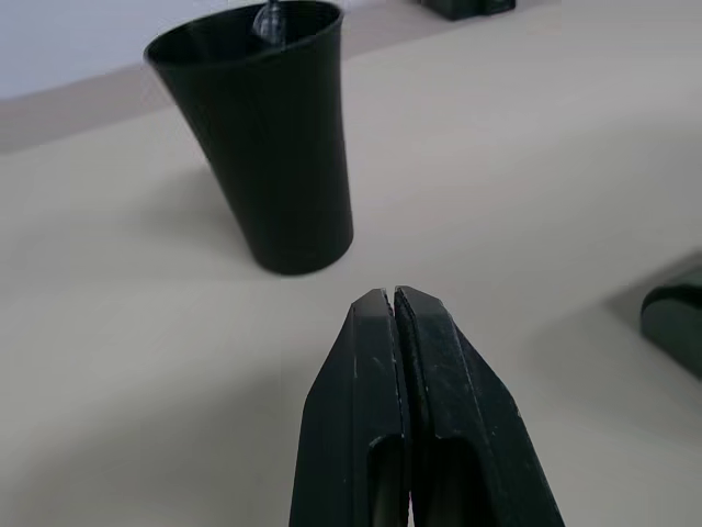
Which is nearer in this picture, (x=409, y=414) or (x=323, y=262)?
(x=409, y=414)

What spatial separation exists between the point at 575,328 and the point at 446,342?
0.426ft

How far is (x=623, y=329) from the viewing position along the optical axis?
17.4 cm

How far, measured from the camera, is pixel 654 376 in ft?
0.52

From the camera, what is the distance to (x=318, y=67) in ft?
0.54

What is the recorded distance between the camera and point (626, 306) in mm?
181

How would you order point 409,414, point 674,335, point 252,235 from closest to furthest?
point 409,414 < point 674,335 < point 252,235

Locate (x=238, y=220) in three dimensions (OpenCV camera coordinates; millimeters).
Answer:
(-59, -24, 226)

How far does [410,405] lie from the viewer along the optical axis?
6.5 centimetres

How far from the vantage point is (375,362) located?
0.224ft

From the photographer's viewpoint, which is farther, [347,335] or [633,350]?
[633,350]

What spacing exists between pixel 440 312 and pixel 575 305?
13.3 centimetres

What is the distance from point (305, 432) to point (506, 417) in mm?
29

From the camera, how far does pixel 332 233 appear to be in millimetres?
222

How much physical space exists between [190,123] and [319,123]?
0.06 m

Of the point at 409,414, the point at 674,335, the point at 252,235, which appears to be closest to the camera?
the point at 409,414

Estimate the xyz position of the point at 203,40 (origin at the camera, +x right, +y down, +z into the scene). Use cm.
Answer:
(-7.0, -10.7, 20.2)

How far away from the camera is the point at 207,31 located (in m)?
0.20

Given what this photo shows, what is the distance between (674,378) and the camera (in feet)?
0.51

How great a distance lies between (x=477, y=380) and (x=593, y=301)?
0.478 feet

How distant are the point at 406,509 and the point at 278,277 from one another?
0.17 metres

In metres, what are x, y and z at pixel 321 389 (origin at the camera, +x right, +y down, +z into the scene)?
(-0.005, 0.019, 0.067)
